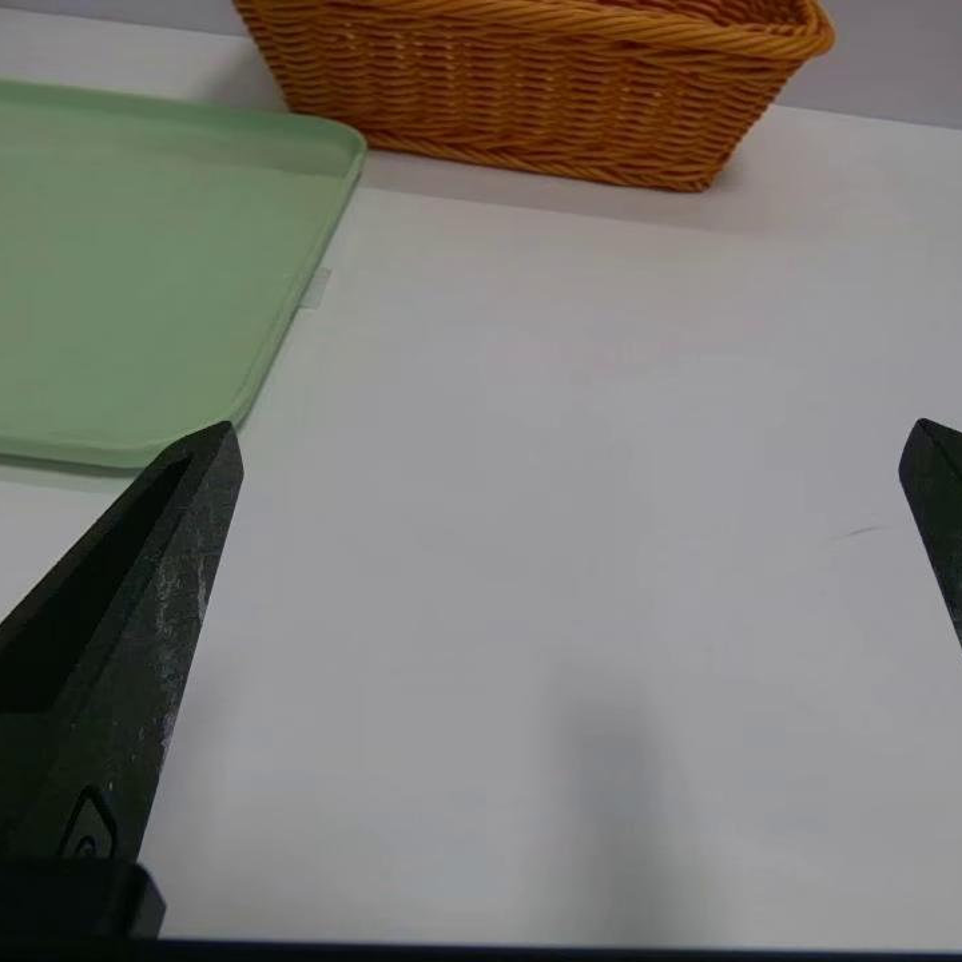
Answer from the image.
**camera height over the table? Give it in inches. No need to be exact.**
It's 7 in up.

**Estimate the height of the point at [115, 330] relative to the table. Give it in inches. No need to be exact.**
Its height is 0 in.

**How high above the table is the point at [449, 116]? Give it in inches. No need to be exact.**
Its height is 1 in.

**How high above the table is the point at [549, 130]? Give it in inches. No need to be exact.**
Its height is 1 in.

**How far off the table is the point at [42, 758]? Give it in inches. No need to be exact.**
It's 5 in up.

